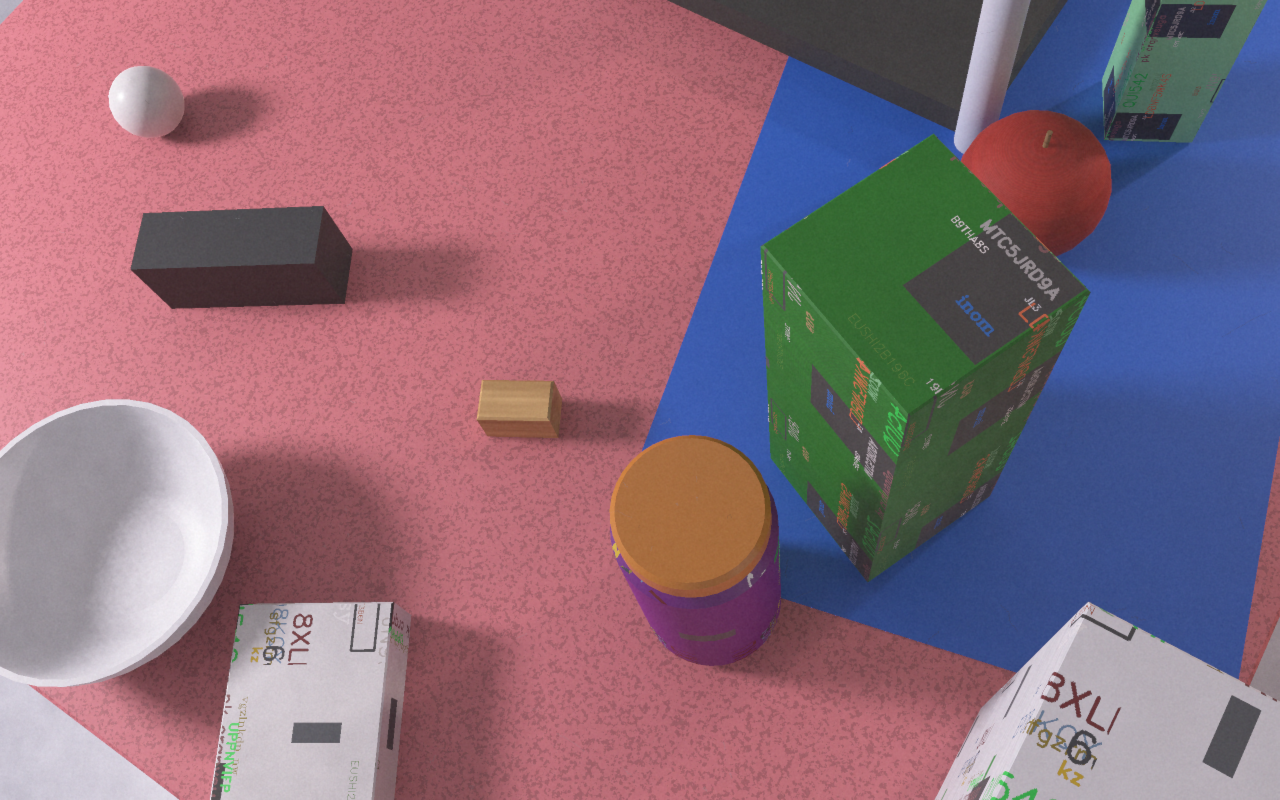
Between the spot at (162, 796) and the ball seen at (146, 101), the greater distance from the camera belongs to the spot at (162, 796).
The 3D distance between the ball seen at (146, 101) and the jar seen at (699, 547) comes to 0.44 m.
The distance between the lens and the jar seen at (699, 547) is 0.40 m.
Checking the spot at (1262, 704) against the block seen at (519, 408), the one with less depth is the spot at (1262, 704).
